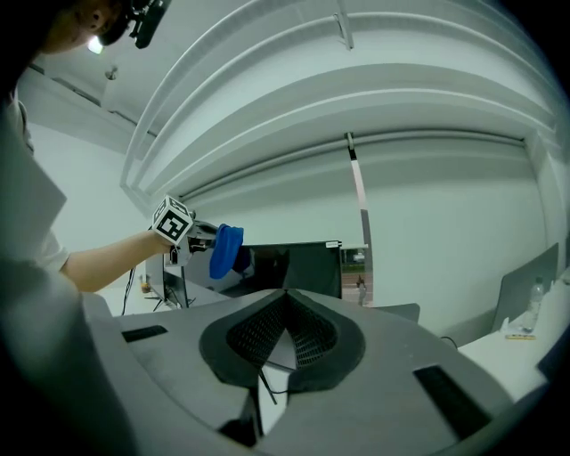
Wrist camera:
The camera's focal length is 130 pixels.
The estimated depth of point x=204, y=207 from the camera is 1172 millimeters.
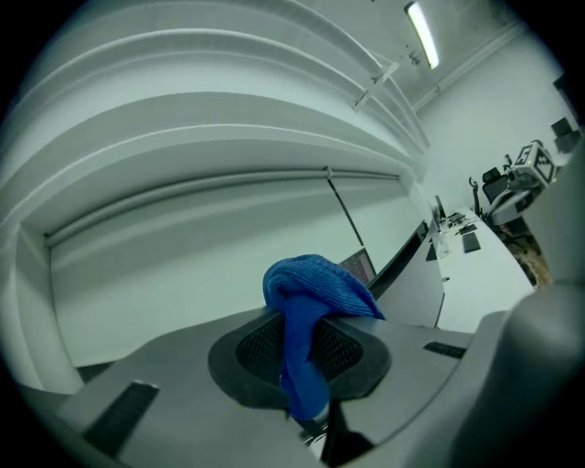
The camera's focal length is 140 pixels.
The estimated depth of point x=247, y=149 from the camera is 533 millimeters.
